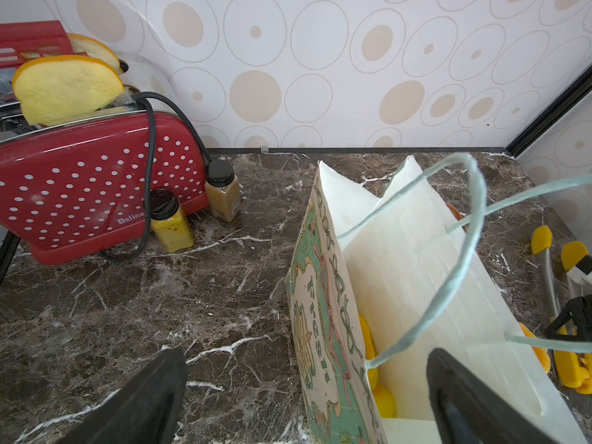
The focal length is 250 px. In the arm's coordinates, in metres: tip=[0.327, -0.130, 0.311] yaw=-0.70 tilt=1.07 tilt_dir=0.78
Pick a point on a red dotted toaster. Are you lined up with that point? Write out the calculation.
Red dotted toaster: at (77, 184)
Spot straight below the gripper: (269, 390)
Error right in the picture ≈ -0.251 m
Error up in the picture ≈ 0.194 m
Picture right, in the arm's axes = (cos(yaw), sin(yaw)) = (cos(-0.70), sin(-0.70)) = (0.765, -0.644)
Picture up, in the arm's axes = (-sin(yaw), cos(yaw)) = (0.644, 0.765)
Move = error right * picture right + error up * picture up = -0.251 * (0.765, -0.644) + 0.194 * (0.644, 0.765) = (-0.067, 0.310) m
Goal = tip + move = (0.327, -0.130) + (-0.067, 0.310) = (0.260, 0.180) m
Distance to move = sqrt((-0.067)^2 + 0.310^2) = 0.317 m
Lined up (within 0.02 m)? 0.317 >= 0.02, so no
